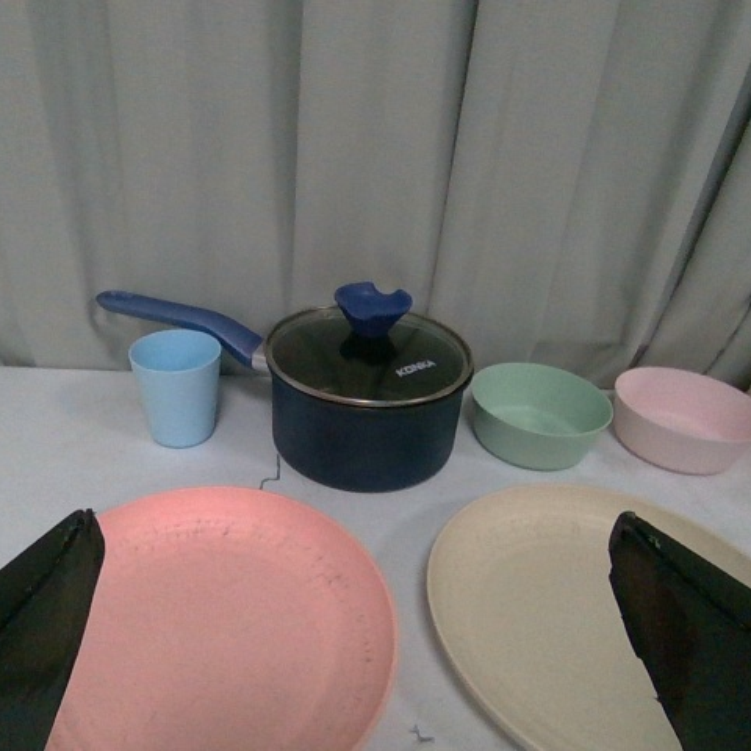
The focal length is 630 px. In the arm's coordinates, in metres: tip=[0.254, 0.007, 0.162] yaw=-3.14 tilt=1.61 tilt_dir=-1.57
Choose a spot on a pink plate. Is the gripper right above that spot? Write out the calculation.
Pink plate: pixel (226, 618)
Going straight down, the gripper lands: below the picture
Offset right in the picture ≈ -0.037 m
Offset up in the picture ≈ 0.198 m
Picture right, in the arm's axes = (cos(yaw), sin(yaw)) = (cos(-3.14), sin(-3.14)) = (-1.000, -0.002)
Picture up, in the arm's axes = (-sin(yaw), cos(yaw)) = (0.002, -1.000)
Move = offset right × picture right + offset up × picture up = -0.037 × (-1.000, -0.002) + 0.198 × (0.002, -1.000) = (0.037, -0.198) m
Goal = tip + move = (0.254, 0.007) + (0.037, -0.198) = (0.291, -0.191) m
Distance to move = √(0.037² + (-0.198)²) = 0.201 m
Lined up (within 0.02 m)? 0.201 ≥ 0.02, so no
